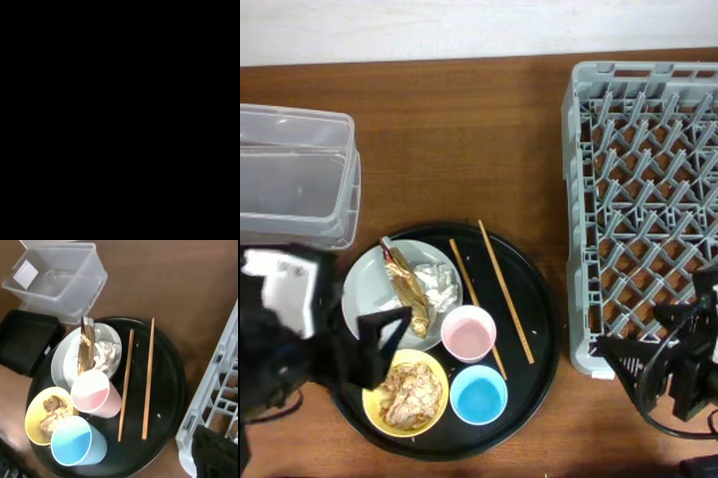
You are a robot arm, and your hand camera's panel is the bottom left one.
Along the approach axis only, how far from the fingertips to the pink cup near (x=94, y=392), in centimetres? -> 26.2 cm from the fingertips.
